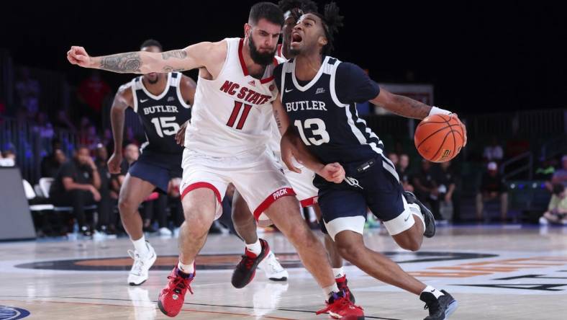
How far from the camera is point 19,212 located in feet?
43.0

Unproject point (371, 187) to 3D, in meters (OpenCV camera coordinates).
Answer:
(0.53, 0.16, 4.98)

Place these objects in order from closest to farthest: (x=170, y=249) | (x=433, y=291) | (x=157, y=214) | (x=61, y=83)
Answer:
(x=433, y=291), (x=170, y=249), (x=157, y=214), (x=61, y=83)

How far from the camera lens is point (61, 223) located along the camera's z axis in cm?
1498

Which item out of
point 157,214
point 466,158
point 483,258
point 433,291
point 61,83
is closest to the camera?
point 433,291

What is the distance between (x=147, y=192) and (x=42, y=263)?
102 inches

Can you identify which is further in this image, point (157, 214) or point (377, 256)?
point (157, 214)

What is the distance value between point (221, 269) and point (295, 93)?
335 cm

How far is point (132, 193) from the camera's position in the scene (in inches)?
272

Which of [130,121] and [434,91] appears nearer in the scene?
[130,121]

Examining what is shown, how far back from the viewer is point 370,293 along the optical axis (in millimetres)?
5777

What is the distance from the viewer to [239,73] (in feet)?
16.9

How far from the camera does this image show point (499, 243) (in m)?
11.3

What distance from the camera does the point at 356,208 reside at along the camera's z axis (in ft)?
16.1

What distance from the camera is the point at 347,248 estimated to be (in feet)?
15.6

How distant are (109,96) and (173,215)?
14.6ft

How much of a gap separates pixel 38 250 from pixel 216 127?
261 inches

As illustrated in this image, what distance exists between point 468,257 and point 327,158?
14.2 feet

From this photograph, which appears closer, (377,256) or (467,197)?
(377,256)

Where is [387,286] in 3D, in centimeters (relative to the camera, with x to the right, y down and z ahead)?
(78, 94, 621)

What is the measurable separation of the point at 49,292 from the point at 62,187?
8.15m

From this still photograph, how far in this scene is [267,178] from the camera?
525cm

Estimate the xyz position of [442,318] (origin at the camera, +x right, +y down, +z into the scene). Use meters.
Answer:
(0.85, 0.84, 4.43)
